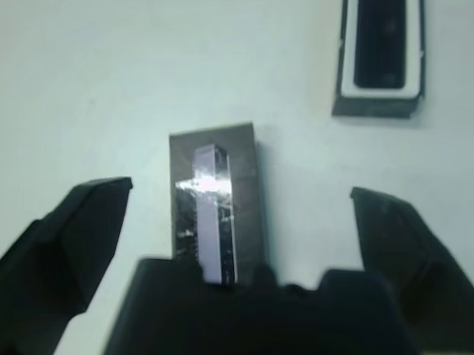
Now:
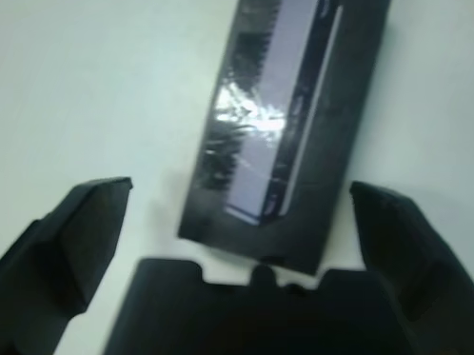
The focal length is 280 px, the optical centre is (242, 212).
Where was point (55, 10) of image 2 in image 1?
[61, 189]
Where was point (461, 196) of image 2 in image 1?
[342, 237]
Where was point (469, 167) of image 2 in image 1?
[340, 218]
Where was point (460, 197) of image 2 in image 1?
[342, 237]
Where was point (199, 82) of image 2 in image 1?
[166, 211]
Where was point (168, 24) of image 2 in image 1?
[138, 181]
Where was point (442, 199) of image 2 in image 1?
[332, 242]
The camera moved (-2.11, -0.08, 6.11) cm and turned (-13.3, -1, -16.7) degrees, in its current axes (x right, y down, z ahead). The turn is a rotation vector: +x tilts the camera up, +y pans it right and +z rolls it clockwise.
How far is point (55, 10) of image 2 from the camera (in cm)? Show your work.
In image 1: (61, 189)
Lens distortion: small
With the camera's turn undone = (61, 189) rotated by (13.3, 1, 16.7) degrees = (80, 68)
Shift in y = 68 − 10 = 58 px
Pixels from centre = 68 − 212 = -144 px
Depth = (focal length × move down − pixels from centre × move ahead) ÷ shift = (280 × (-0.08) − (-144) × 6.11) ÷ 58 = (-22.4 − (-879.84)) ÷ 58 = 857.44 ÷ 58 = 14.8 cm
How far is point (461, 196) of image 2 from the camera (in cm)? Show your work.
In image 1: (342, 237)
Lens distortion: small
With the camera's turn undone = (342, 237) rotated by (13.3, 1, 16.7) degrees = (345, 201)
Shift in x = 345 − 461 = -116 px
Pixels from centre = 345 − 242 = 103 px
Depth = (focal length × move right − pixels from centre × move ahead) ÷ shift = (280 × (-2.11) − 103 × 6.11) ÷ (-116) = (-590.8 − 629.33) ÷ (-116) = -1220.13 ÷ (-116) = 10.5 cm
